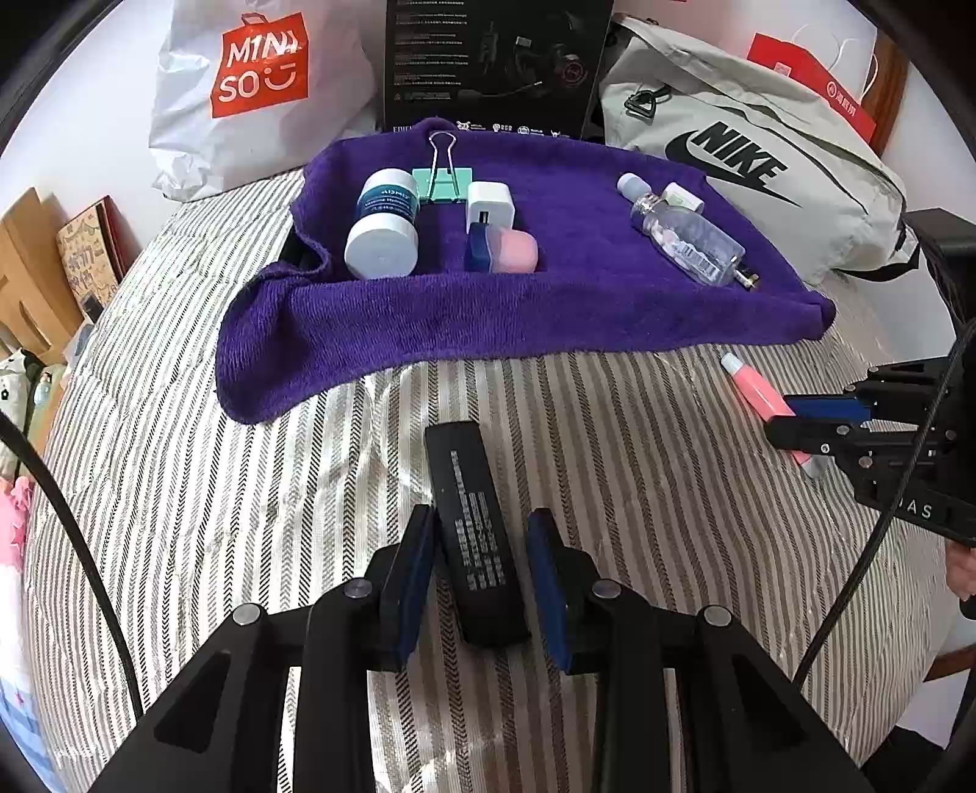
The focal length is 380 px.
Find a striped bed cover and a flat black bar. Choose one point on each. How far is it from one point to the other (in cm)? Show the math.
Striped bed cover: at (182, 488), depth ≈ 12.0 cm
Flat black bar: at (477, 531), depth ≈ 11.4 cm
Difference across the image ≈ 12.6 cm
Depth difference = 12.0 - 11.4 = 0.6 cm
Distance = √(difference across the image² + depth difference²) = √(12.6² + 0.6²) = 12.6 cm
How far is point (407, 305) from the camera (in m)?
0.136
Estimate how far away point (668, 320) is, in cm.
15.9
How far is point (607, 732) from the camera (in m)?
0.042
